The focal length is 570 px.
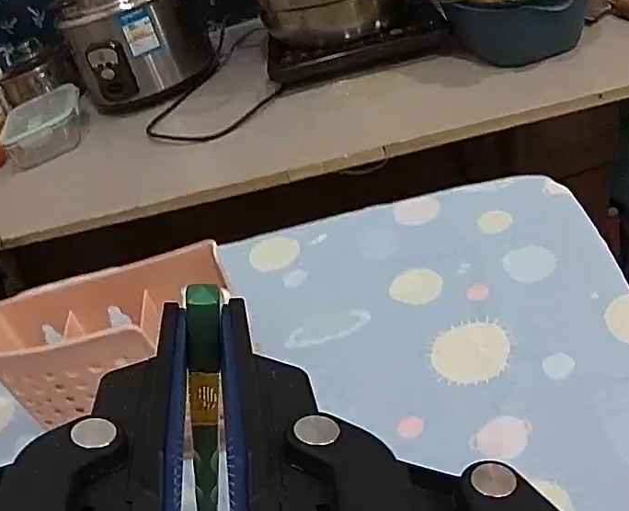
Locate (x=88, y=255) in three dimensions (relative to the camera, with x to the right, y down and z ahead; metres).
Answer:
(-0.317, 0.005, 0.763)

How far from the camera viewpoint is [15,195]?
79.7cm

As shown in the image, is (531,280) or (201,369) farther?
(531,280)

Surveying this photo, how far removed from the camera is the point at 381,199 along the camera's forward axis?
794 millimetres

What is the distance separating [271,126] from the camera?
750mm

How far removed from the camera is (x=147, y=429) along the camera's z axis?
0.262 ft

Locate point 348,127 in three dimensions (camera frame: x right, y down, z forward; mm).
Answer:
(45, -157, 695)

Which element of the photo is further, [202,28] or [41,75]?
[41,75]

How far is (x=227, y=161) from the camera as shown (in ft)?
2.319

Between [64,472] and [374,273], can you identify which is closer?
[64,472]

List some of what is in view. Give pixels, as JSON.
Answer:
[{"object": "green chopstick", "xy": [207, 483]}]

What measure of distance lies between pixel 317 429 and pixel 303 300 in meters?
0.449

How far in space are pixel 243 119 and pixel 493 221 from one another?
0.397 m

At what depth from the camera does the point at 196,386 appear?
0.114 metres

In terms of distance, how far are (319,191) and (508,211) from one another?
0.921 ft

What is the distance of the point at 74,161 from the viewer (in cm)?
83.7

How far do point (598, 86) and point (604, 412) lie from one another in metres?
0.434

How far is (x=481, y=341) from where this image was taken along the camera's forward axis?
433mm
